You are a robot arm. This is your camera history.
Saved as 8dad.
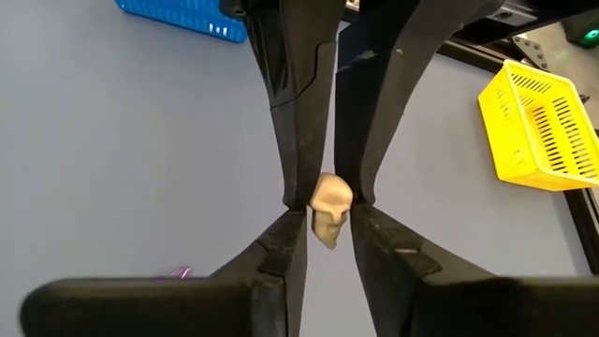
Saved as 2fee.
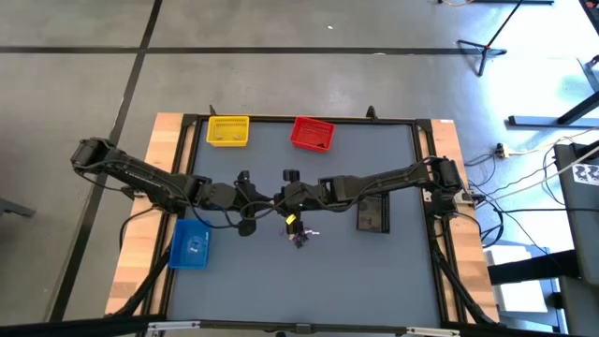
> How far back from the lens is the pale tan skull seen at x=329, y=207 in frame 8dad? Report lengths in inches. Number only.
3.9
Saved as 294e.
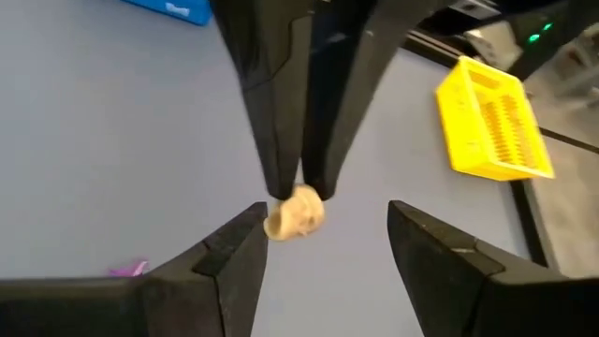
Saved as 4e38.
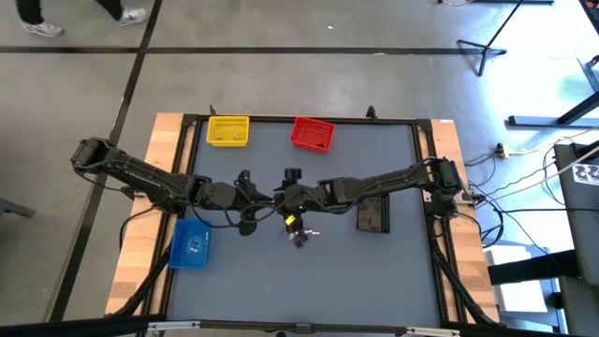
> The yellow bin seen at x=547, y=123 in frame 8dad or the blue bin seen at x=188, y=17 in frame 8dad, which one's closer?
blue bin
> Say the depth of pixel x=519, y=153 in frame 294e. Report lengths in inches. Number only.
15.6
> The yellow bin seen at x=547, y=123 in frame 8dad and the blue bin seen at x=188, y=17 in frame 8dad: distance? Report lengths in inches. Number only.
18.3
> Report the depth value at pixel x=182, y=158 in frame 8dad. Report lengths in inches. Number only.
10.2
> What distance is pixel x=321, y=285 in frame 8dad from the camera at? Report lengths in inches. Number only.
9.8
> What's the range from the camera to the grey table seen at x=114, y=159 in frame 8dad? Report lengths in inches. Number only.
9.5
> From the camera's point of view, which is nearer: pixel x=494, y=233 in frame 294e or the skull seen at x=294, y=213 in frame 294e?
skull seen at x=294, y=213 in frame 294e
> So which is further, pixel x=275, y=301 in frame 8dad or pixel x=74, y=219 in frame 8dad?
pixel x=74, y=219 in frame 8dad
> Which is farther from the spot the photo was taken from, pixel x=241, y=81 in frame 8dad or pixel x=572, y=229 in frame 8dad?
pixel x=572, y=229 in frame 8dad
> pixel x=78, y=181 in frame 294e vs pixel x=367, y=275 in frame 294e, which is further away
pixel x=367, y=275 in frame 294e
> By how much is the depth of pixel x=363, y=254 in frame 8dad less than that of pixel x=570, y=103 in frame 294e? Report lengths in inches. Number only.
102.0
